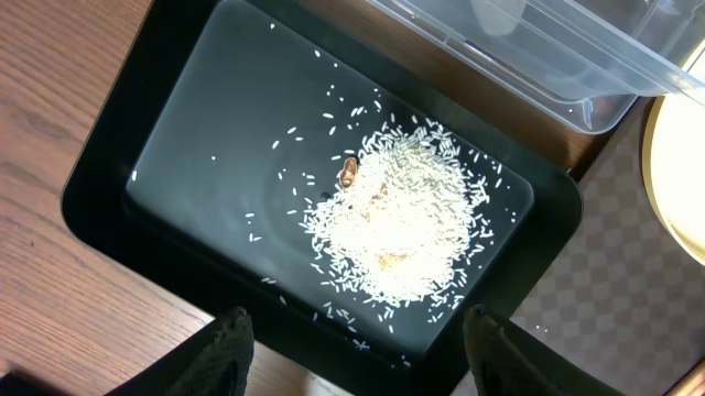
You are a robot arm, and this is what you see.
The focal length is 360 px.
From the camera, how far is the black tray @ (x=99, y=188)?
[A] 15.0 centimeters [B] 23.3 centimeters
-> B
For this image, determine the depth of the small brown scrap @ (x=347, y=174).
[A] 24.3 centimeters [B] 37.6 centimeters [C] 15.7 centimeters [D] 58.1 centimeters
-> A
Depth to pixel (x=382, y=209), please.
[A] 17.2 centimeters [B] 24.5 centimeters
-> B
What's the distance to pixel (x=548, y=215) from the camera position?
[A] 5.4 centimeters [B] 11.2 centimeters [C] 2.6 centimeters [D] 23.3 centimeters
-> D
